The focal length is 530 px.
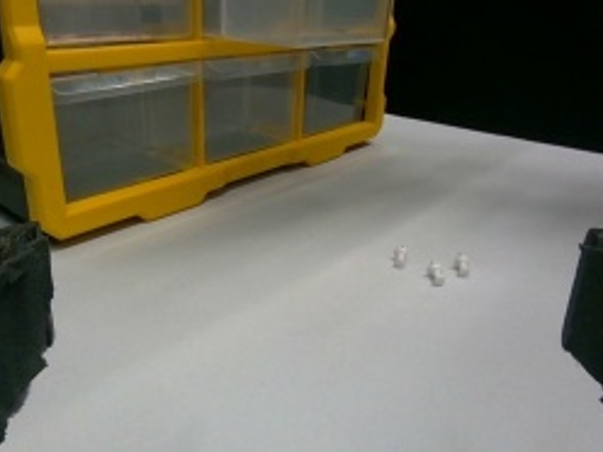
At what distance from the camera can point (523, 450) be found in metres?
0.210

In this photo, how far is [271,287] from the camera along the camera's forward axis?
0.303 m

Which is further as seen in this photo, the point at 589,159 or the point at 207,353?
the point at 589,159

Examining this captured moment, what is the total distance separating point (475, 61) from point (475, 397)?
0.627 metres

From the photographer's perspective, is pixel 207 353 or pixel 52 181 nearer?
pixel 207 353

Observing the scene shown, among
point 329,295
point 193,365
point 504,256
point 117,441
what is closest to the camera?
point 117,441

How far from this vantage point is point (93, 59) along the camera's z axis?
1.001ft

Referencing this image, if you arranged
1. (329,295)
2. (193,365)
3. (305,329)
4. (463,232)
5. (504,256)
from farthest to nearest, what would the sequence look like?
(463,232) → (504,256) → (329,295) → (305,329) → (193,365)

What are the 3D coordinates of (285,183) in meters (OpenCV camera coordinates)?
(-0.015, -0.037, 0.462)

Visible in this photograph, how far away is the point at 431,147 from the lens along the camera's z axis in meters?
0.595

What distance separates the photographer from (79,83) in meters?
0.302

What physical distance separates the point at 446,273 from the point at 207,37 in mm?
231

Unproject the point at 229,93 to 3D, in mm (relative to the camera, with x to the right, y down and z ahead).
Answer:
(-57, -105, 414)

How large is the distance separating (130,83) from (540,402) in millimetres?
283

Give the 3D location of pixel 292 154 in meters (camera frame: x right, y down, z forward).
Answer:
(-0.009, -0.066, 0.484)

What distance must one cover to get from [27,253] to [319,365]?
182mm

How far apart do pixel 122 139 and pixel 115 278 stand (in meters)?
0.104

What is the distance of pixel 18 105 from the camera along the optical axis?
27.5 centimetres

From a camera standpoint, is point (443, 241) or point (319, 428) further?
point (443, 241)

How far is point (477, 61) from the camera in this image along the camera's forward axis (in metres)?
0.755

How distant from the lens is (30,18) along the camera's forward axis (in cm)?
27.1

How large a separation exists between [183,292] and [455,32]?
629 millimetres

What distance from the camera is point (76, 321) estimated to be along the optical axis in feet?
0.850
